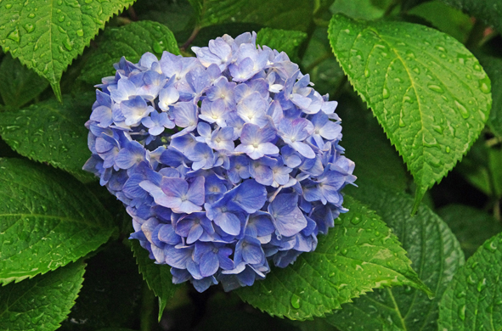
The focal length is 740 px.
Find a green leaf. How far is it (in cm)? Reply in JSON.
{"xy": [415, 91], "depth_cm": 45.4}
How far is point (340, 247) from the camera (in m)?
0.446
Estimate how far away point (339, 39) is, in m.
0.474
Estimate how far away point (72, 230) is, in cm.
45.5
